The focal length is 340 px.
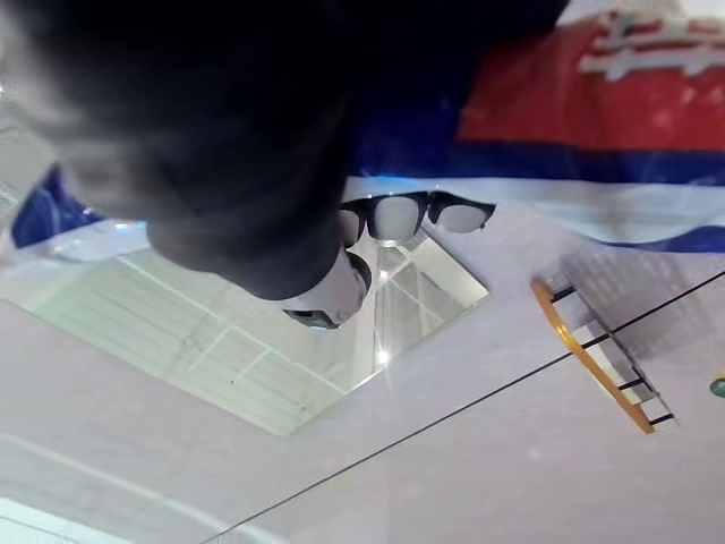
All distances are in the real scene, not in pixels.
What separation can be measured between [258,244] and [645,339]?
2.219 ft

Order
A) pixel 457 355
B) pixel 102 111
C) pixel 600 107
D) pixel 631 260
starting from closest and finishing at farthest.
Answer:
pixel 102 111
pixel 600 107
pixel 631 260
pixel 457 355

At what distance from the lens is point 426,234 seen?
0.47 metres

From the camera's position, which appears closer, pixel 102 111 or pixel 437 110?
pixel 102 111

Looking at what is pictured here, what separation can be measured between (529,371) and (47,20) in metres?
0.68

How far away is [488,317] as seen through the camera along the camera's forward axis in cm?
54.0

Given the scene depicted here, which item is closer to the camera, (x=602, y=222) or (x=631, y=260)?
(x=602, y=222)

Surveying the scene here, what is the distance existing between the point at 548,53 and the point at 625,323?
0.60 metres

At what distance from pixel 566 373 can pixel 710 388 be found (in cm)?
24.9

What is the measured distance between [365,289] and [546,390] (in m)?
0.63

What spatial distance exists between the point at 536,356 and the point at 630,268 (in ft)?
0.63

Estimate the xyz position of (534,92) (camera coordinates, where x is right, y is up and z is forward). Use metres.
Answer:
(0.036, 0.038, 0.066)

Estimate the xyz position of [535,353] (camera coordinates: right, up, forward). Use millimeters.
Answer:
(307, -115, 570)

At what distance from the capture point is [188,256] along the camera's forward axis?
0.215 ft

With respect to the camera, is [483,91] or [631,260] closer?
[483,91]

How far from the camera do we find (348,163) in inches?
2.94

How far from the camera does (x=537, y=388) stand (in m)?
0.61

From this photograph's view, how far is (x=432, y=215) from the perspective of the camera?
0.361 ft

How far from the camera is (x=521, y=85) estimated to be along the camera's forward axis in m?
0.07

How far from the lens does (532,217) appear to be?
442 mm

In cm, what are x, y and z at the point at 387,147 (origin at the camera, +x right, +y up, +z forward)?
(0.8, 3.0, 7.4)

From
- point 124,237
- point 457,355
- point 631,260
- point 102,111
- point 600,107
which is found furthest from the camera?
point 457,355

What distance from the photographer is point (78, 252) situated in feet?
0.32
